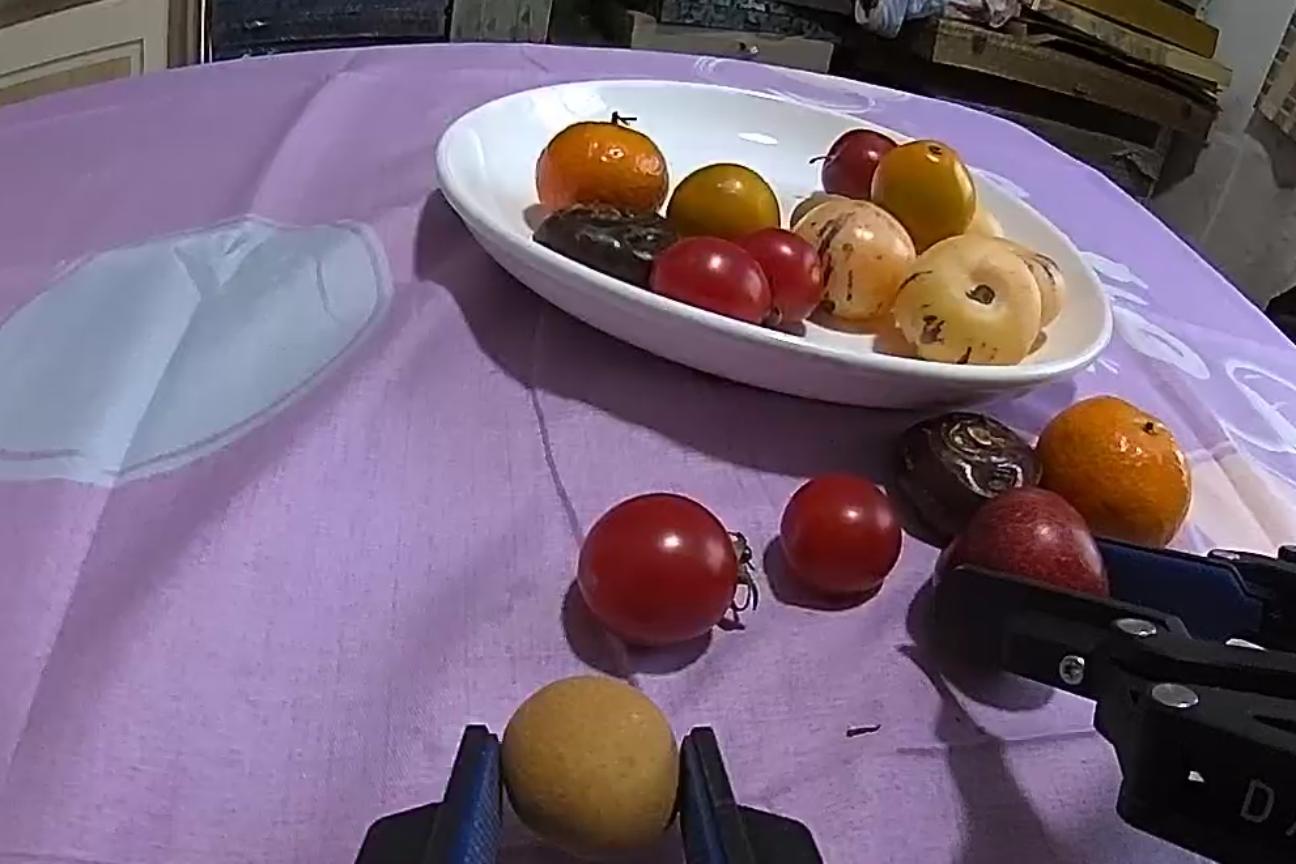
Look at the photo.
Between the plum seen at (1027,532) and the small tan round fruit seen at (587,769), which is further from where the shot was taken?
plum
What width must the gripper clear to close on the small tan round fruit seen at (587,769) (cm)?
2.6
